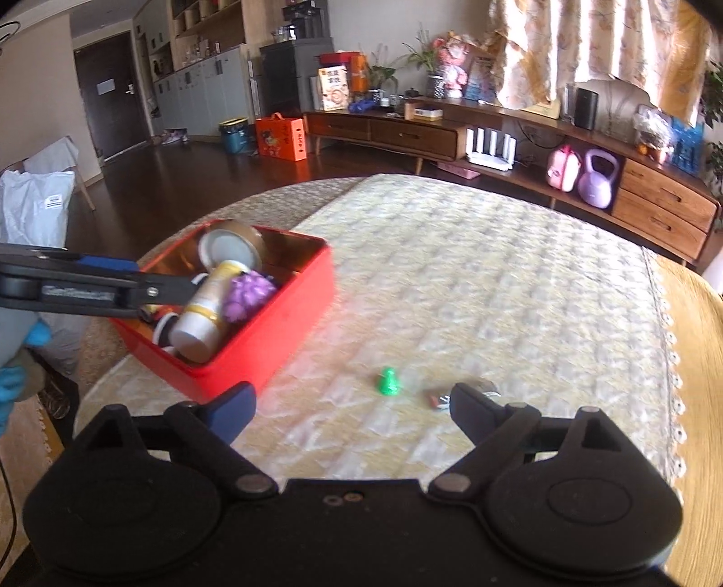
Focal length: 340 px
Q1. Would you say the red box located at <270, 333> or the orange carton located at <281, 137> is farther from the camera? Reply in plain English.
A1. That's the orange carton.

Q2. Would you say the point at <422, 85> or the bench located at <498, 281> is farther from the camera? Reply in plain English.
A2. the point at <422, 85>

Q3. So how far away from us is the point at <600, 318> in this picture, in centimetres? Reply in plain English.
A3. 30 centimetres.

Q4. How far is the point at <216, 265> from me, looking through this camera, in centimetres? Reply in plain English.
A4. Somewhere near 35 centimetres.

